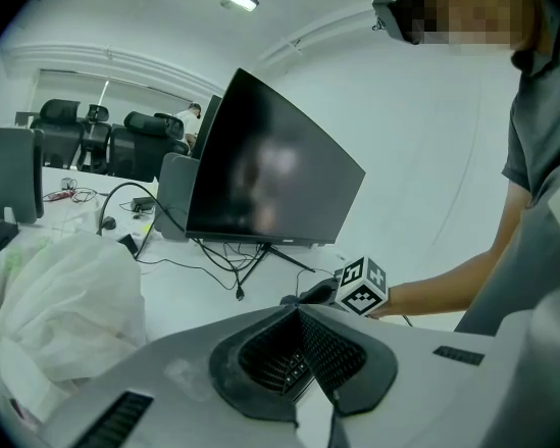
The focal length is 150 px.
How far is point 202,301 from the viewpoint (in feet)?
0.99

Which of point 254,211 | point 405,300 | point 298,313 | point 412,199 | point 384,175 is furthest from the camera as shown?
point 384,175

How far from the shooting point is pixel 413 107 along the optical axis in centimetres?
71.4

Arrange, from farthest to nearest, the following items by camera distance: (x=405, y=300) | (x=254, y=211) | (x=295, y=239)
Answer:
(x=295, y=239), (x=254, y=211), (x=405, y=300)

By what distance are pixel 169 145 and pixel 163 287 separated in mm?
1366

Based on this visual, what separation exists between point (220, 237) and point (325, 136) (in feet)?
1.35

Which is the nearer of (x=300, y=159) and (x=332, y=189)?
(x=300, y=159)

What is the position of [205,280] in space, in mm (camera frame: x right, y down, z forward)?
(-191, 140, 360)

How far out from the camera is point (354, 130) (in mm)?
1080

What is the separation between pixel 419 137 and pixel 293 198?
1026 mm

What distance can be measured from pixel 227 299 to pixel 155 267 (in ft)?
0.65

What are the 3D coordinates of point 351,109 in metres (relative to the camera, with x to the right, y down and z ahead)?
(0.613, -1.031, 1.113)

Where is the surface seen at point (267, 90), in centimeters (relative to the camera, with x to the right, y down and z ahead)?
(-3.1, -28.7, 27.4)

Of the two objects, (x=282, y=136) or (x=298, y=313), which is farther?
(x=282, y=136)

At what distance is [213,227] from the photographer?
34.8 cm

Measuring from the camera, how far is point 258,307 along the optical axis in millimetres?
348

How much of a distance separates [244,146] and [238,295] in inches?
13.42

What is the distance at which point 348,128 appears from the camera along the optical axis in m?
1.12

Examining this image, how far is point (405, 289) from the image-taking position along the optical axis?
0.21 m

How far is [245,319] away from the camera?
84 mm

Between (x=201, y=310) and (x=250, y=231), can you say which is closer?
(x=201, y=310)

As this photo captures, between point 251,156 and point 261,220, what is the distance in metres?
0.17

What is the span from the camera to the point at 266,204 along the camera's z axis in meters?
0.41
